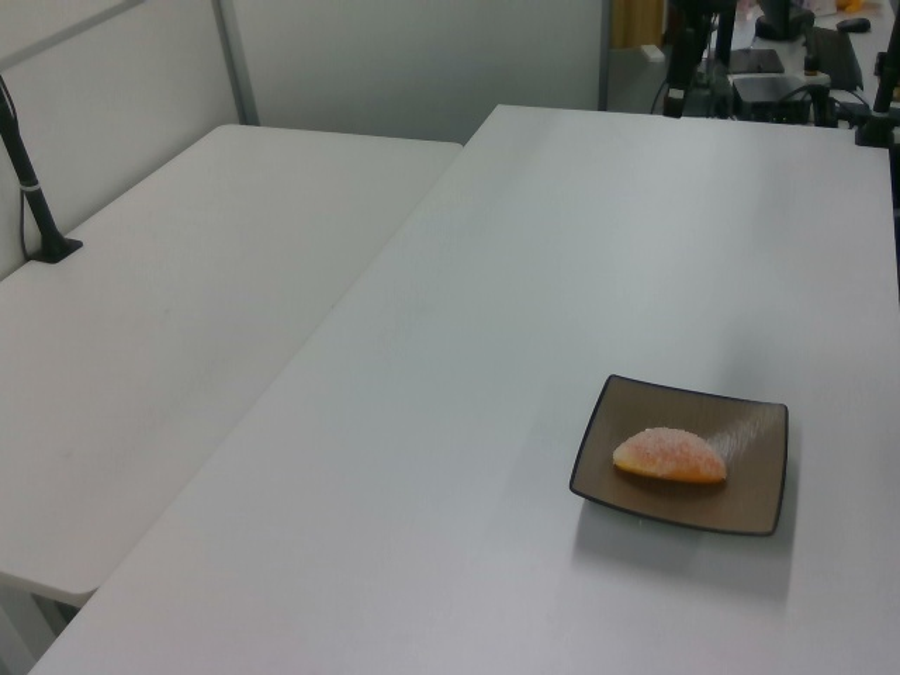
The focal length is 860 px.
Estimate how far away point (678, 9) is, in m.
0.946
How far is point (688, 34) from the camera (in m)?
0.925
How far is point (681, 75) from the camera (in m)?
1.060
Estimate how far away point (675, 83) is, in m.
0.952
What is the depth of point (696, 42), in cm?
92.4
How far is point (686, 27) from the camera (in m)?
0.948
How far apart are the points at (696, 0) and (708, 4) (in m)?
0.013
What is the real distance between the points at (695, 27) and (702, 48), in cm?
2.8
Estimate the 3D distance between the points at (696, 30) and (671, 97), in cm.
7.6
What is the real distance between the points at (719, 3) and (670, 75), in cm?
8.9
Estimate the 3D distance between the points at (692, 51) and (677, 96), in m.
0.060
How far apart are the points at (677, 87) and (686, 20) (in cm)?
7.2
